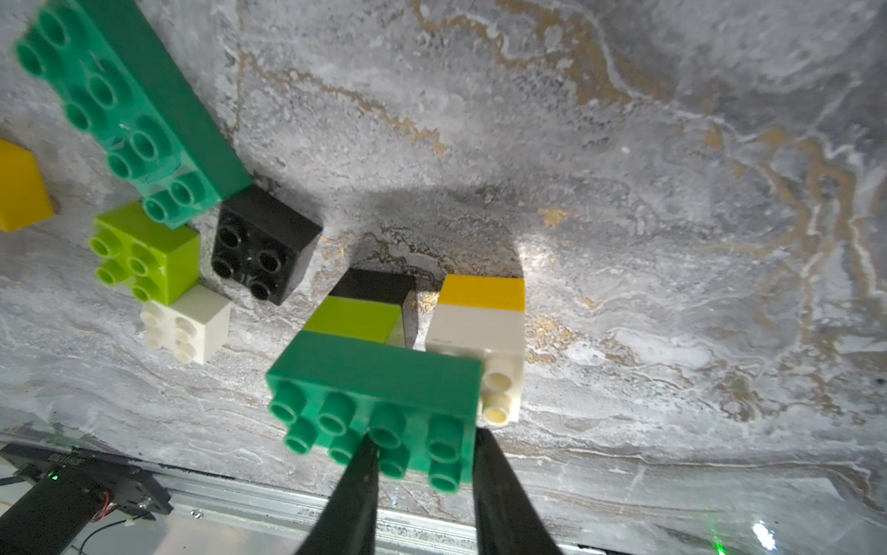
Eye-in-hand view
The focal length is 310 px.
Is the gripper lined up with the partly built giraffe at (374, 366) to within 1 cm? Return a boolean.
False
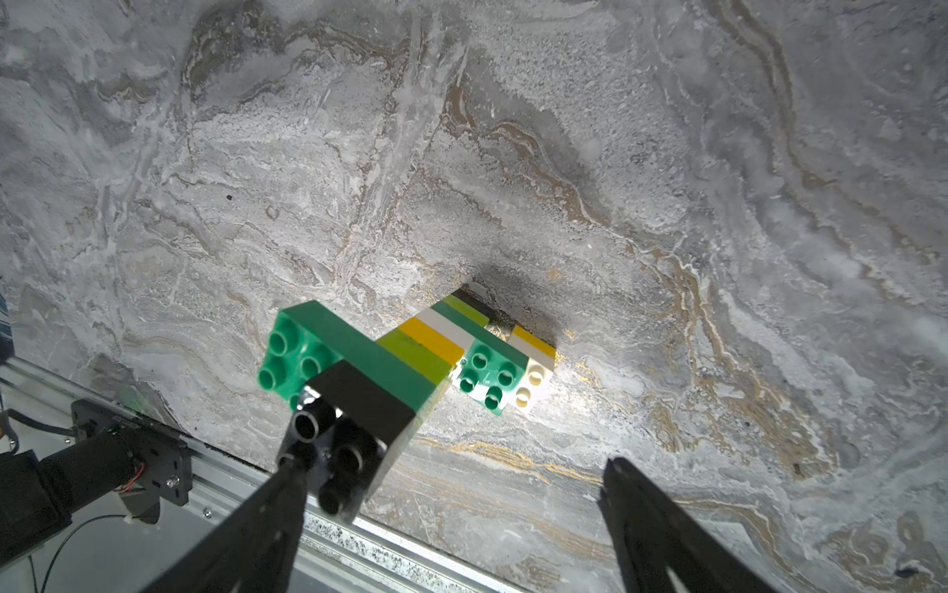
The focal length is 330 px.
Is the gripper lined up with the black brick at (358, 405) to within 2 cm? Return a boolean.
False
